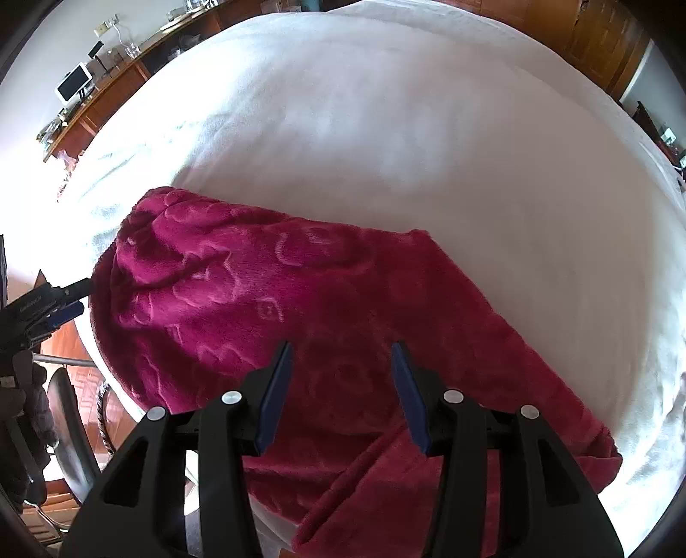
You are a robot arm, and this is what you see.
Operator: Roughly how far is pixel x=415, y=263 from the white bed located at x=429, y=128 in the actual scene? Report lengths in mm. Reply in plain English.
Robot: Straight line: 167 mm.
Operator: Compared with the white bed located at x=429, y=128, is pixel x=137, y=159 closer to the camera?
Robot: Nope
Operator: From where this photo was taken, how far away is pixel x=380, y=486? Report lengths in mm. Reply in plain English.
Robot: Estimated at 142 mm.
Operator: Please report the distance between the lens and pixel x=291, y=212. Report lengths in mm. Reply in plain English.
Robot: Somewhere near 240 mm.
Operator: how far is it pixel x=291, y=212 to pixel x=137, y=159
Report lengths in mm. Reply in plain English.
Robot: Somewhere around 380 mm.
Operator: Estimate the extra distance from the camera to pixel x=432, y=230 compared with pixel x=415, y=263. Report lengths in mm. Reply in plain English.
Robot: By about 37 mm.
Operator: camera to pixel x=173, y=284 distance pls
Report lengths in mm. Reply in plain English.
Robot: Around 210 mm.
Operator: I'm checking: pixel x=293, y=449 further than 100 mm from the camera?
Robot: Yep
